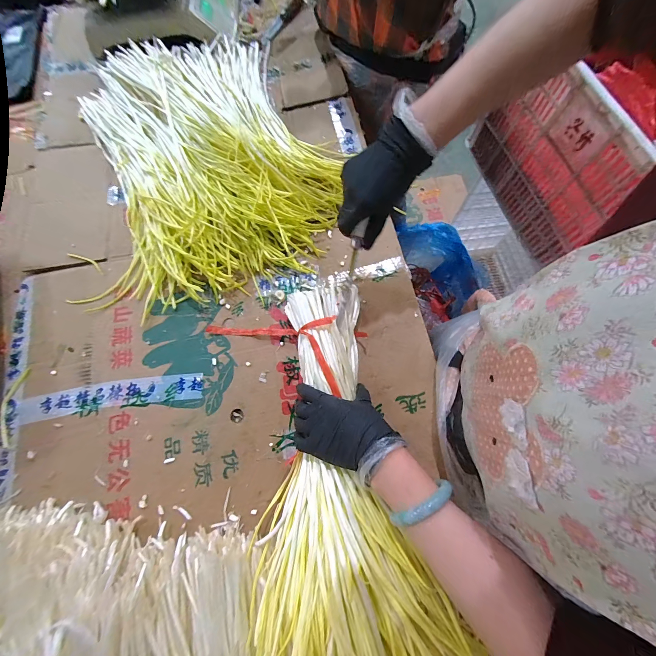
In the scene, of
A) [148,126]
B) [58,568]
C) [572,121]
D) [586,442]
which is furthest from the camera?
[572,121]

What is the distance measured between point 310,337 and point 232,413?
0.171m

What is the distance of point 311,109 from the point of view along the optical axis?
0.605 m

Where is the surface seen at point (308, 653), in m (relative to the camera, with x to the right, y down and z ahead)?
(-0.018, 0.305, 0.267)

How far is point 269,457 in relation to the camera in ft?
1.338

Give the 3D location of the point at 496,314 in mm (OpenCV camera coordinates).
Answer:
(156, -13, 263)

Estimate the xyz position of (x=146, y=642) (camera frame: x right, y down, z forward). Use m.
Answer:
(-0.190, 0.329, 0.298)

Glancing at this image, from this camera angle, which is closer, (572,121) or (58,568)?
(58,568)

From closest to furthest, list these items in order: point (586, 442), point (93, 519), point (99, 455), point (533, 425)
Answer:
1. point (586, 442)
2. point (533, 425)
3. point (93, 519)
4. point (99, 455)

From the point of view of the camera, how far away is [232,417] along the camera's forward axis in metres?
0.425

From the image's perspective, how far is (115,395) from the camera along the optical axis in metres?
0.434

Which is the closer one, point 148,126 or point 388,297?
point 388,297

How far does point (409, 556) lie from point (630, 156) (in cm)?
72.8

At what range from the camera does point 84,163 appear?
1.877 feet

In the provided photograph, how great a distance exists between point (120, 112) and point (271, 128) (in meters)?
0.291

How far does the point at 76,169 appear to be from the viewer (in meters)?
0.568

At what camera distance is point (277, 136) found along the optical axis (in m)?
0.560

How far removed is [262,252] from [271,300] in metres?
0.082

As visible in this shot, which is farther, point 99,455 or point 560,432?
point 99,455

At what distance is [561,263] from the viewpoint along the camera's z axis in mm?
202

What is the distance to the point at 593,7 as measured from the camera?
0.719ft

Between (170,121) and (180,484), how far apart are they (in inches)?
23.70

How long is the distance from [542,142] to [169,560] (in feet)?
3.387
